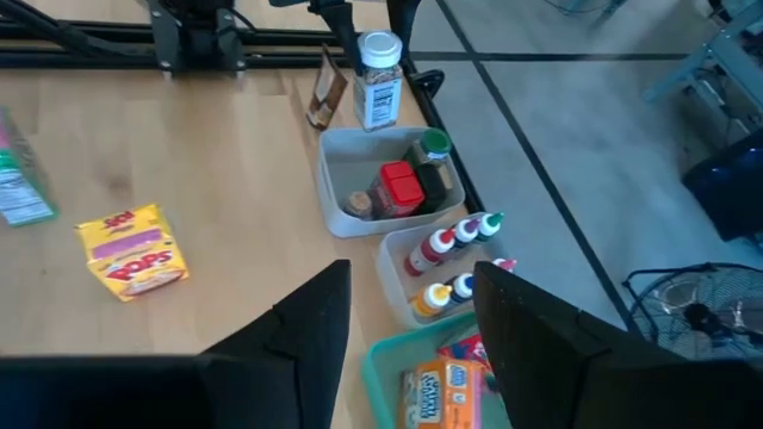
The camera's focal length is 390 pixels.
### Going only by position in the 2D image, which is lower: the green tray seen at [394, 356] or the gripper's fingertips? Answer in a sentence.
The green tray seen at [394, 356] is lower in the 2D image.

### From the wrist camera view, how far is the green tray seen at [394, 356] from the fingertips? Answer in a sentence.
The green tray seen at [394, 356] is 41.4 centimetres away.

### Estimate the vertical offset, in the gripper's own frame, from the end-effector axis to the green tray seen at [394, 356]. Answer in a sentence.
The up/down move of the end effector in its own frame that lines it up with the green tray seen at [394, 356] is 28.8 centimetres down.

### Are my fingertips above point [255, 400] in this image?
Yes.

